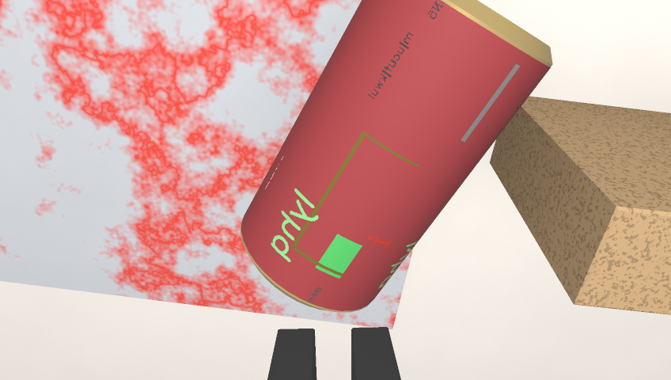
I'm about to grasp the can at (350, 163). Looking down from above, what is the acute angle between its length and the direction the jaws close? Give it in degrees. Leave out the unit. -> 60
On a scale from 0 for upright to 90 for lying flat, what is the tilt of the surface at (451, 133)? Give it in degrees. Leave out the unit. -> 77
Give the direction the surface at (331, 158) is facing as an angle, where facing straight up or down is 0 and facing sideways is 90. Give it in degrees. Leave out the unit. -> 37
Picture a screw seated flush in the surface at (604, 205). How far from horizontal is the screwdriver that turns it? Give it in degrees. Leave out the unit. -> 0
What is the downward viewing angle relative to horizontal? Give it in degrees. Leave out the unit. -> 62
